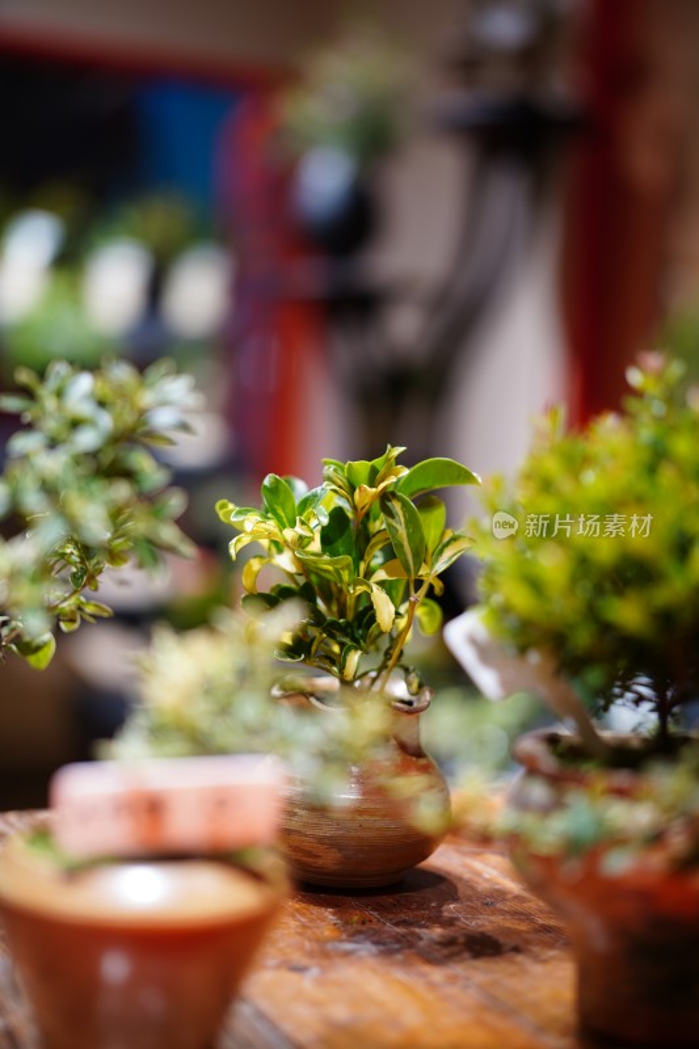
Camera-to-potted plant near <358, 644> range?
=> about 37.2 inches
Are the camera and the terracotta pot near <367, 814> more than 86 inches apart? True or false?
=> false
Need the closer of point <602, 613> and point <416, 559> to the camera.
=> point <602, 613>
